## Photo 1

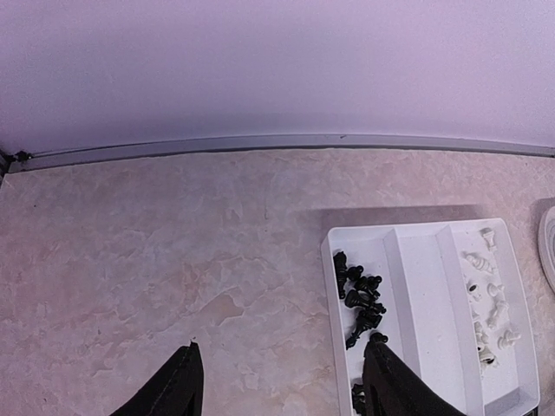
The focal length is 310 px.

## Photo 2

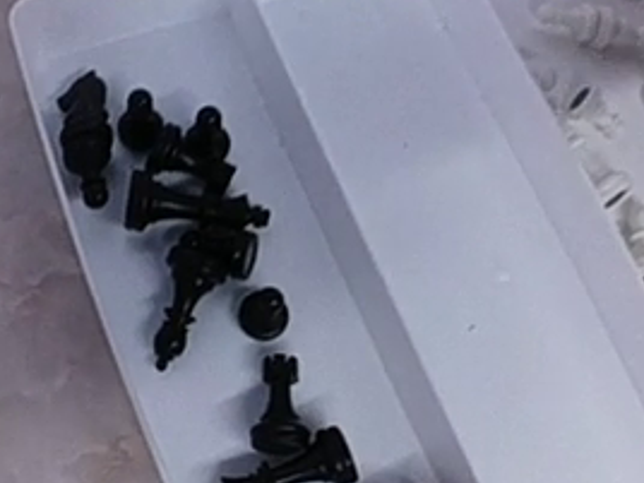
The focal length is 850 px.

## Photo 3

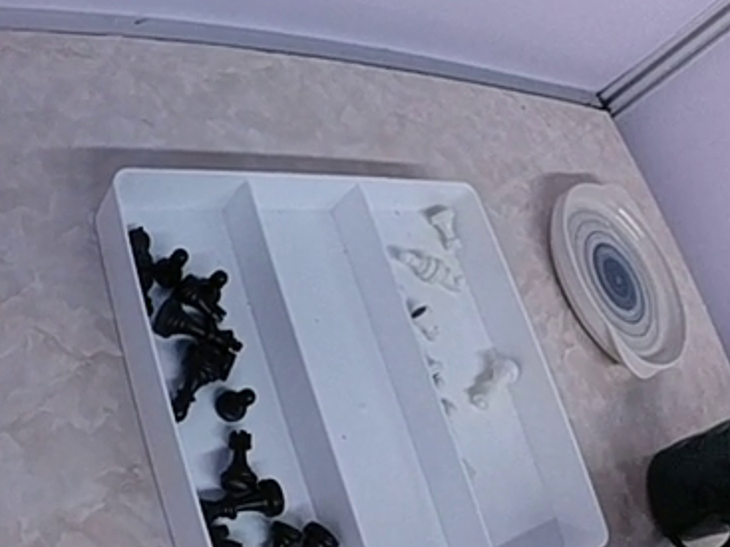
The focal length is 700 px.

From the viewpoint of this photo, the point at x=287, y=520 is 0.33 meters away.
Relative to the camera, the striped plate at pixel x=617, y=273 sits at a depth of 0.62 meters.
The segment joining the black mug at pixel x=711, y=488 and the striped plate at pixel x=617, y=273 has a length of 0.22 meters.
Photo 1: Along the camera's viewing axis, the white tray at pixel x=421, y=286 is 0.33 meters out.
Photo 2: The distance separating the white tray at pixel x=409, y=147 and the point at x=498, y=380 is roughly 0.09 meters.
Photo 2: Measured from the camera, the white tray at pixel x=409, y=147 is 0.30 meters away.
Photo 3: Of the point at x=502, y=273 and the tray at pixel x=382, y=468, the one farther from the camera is the point at x=502, y=273.
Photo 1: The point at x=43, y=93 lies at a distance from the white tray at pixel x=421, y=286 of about 0.51 meters.
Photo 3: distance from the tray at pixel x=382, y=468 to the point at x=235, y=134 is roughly 0.22 meters
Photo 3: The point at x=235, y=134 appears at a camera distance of 0.43 meters.
